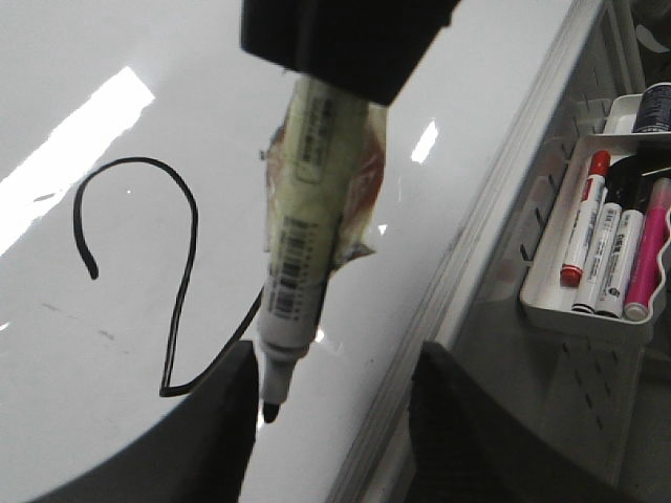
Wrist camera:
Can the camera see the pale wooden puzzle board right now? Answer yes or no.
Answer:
no
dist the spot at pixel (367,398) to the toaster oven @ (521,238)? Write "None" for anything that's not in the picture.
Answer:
None
Give a pixel on a marker, and its distance along the optical axis in cm. Write "None" for anything that's not in the picture.
Answer:
(299,272), 12.1 centimeters
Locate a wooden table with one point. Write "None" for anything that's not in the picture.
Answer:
None
